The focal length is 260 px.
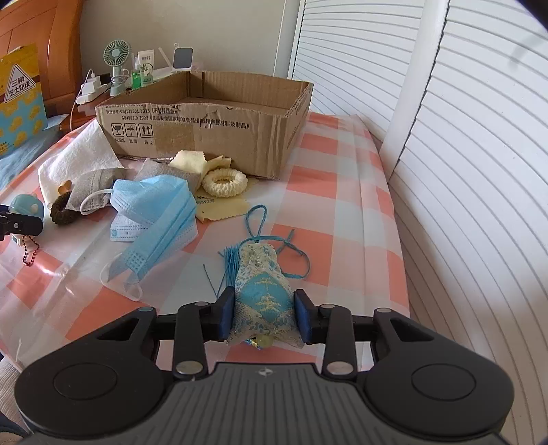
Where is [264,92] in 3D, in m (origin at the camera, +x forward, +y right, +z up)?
(0.422, -0.005, 0.262)

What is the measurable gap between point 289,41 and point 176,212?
1012 millimetres

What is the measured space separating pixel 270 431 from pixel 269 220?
0.660 ft

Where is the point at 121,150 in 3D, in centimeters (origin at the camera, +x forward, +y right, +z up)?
(28.5, -19.2, 11.1)

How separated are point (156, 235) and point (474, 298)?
0.341 meters

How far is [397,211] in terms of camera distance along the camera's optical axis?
1.237ft

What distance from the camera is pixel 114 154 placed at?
0.912ft

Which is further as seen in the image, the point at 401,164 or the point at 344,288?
the point at 401,164

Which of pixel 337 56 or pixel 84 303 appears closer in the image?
pixel 84 303

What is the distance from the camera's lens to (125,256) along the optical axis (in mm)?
142

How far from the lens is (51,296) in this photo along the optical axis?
0.148 m

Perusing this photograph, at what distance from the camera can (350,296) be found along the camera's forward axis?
18.4cm

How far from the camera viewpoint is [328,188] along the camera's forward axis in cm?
28.0

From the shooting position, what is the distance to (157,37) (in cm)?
70.9

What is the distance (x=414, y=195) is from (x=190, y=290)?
0.332 meters

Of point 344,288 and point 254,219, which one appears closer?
point 344,288

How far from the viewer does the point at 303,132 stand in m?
0.384

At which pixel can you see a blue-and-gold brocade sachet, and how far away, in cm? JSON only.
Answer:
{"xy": [262, 294], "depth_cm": 13.0}
